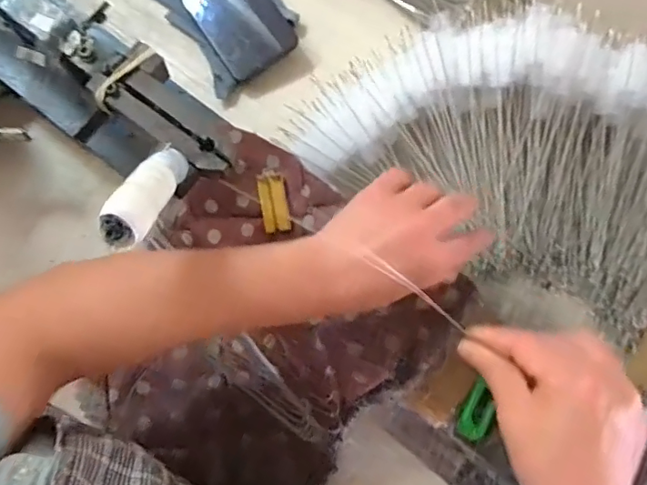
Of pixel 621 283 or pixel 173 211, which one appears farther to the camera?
pixel 621 283

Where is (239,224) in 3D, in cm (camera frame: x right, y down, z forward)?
(-7.4, -1.7, 46.8)

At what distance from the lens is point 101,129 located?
1.570 feet

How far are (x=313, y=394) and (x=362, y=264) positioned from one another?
0.18 m

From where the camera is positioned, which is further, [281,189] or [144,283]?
[281,189]

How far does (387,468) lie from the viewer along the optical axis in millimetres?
493

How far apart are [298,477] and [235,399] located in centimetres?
8.3

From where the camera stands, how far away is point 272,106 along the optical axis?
0.55 meters

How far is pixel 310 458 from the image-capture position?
483 millimetres

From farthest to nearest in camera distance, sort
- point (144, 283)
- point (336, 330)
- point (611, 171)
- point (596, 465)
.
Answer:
1. point (611, 171)
2. point (336, 330)
3. point (144, 283)
4. point (596, 465)

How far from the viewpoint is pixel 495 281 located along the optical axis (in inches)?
20.93

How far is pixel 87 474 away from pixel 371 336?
238mm

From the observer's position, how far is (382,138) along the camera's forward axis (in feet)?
1.60

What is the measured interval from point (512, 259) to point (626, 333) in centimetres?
11.8

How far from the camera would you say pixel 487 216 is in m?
0.52

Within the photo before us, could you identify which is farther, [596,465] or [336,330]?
[336,330]

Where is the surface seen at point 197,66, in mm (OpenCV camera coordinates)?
(-132, -183, 545)

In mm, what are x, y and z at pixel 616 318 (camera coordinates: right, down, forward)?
(264, 67, 529)

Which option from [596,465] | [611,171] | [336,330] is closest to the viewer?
[596,465]

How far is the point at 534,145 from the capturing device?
0.51m

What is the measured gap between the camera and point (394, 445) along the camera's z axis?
1.632 ft

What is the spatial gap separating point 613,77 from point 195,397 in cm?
46.4

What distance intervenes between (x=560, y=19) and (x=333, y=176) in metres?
0.24
